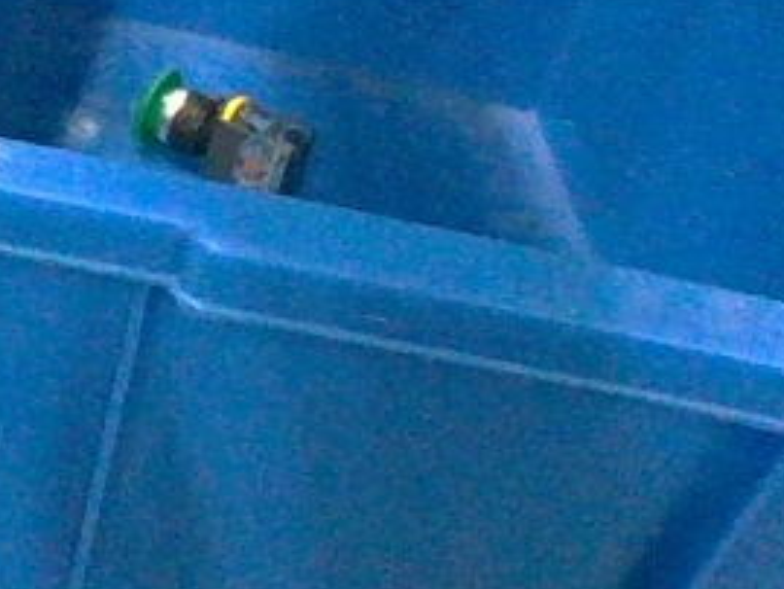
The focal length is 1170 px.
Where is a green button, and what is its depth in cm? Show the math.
Location: (217, 126)
Edge pixels: (148, 96), (299, 172)
Size in pixels = sqrt((299 - 148)**2 + (172 - 96)**2) = 169 px
True size ~ 7.9 cm
Depth = focal length * true size / size in pixels = 1170 * 7.9 / 169 = 54.7 cm
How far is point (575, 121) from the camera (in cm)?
65.8
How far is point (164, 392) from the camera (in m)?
0.236
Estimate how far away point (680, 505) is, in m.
0.248
